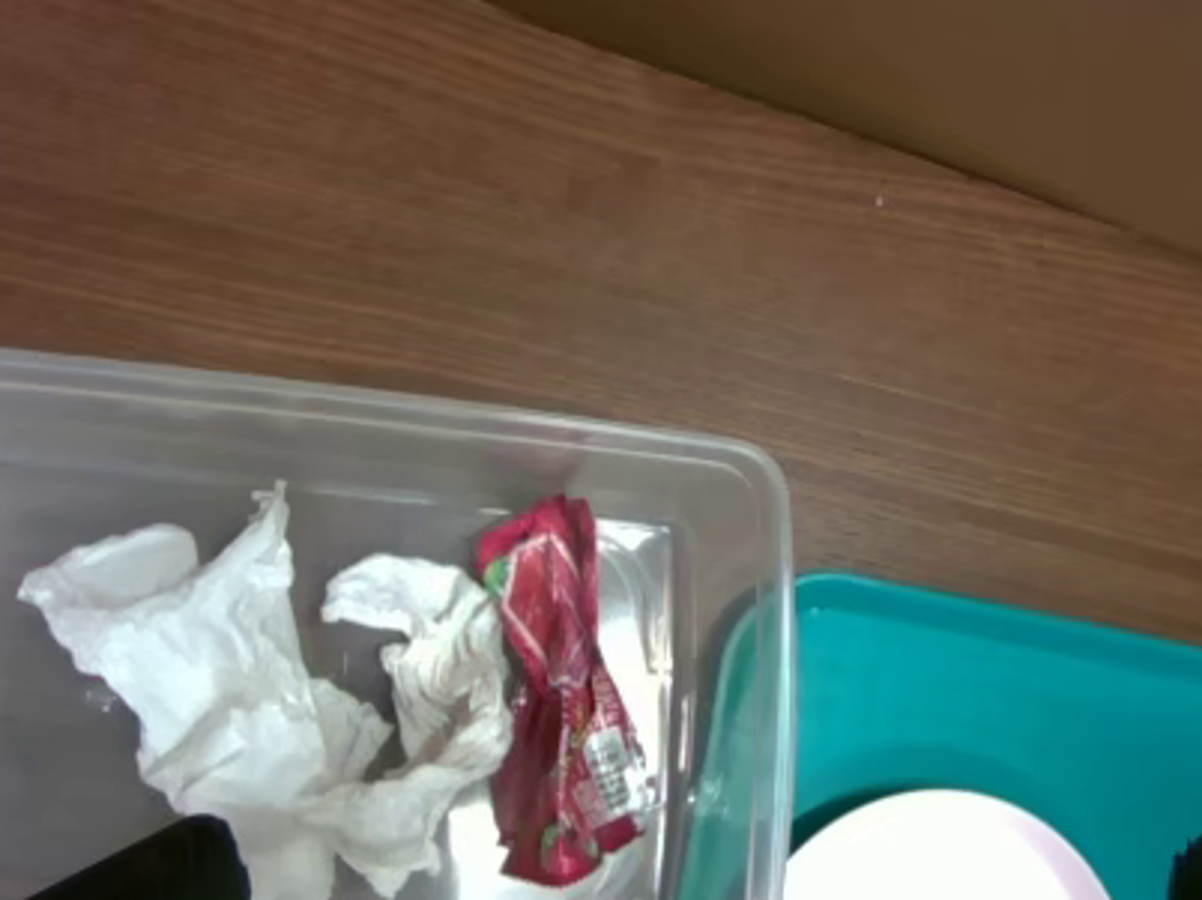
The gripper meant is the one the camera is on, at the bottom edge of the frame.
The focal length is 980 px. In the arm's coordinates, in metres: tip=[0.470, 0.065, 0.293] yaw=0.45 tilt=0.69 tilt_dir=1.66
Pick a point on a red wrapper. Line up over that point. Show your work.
Red wrapper: at (572, 778)
Spot straight below the gripper: (501, 748)
Offset right in the image ≈ 0.025 m
Offset up in the image ≈ -0.010 m
Image right, in the arm's axes = (cos(yaw), sin(yaw)) = (cos(0.45), sin(0.45)) = (0.900, 0.435)
Image up, in the arm's axes = (-sin(yaw), cos(yaw)) = (-0.435, 0.900)
Move = offset right × image right + offset up × image up = 0.025 × (0.900, 0.435) + (-0.010) × (-0.435, 0.900) = (0.027, 0.002) m
New position = tip + move = (0.470, 0.065) + (0.027, 0.002) = (0.497, 0.067) m
Distance to move = √(0.027² + 0.002²) = 0.027 m
Lined up before moving (within 0.02 m)? 0.027 ≥ 0.02, so no
